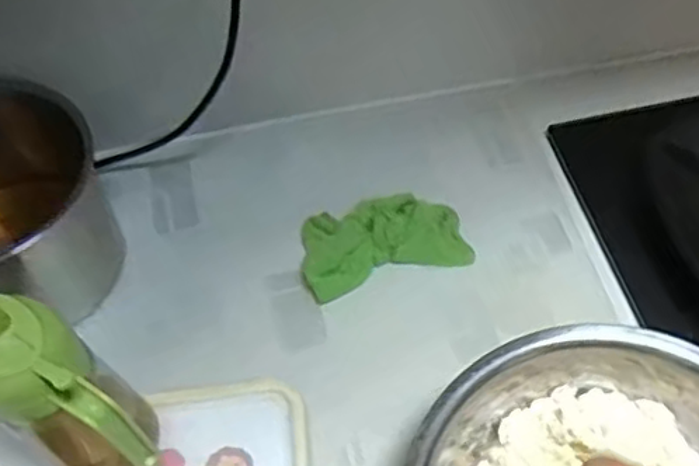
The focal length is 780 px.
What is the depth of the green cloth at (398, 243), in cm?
67.7
